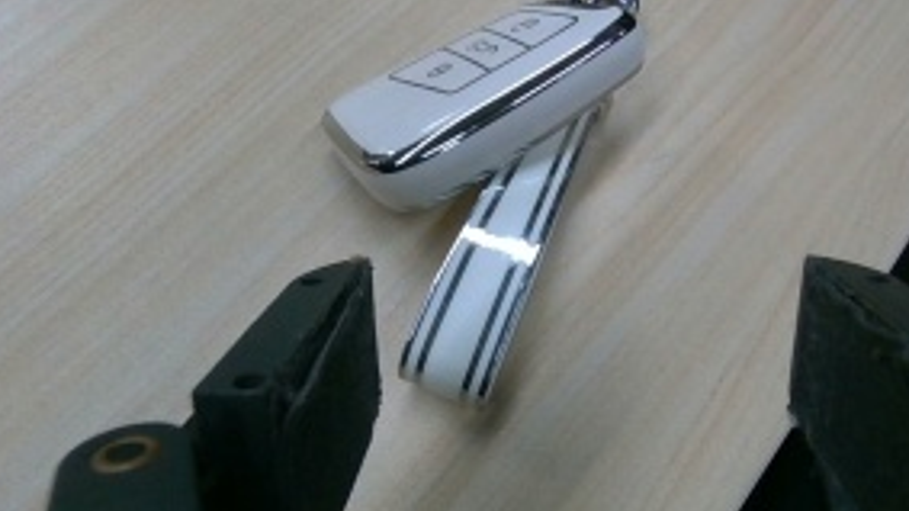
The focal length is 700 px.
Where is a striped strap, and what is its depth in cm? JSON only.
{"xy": [496, 268], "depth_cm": 13.5}
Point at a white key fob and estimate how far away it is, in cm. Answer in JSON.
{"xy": [486, 101], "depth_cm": 13.6}
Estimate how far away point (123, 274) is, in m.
0.147
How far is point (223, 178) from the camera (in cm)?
15.7
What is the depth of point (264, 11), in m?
0.176
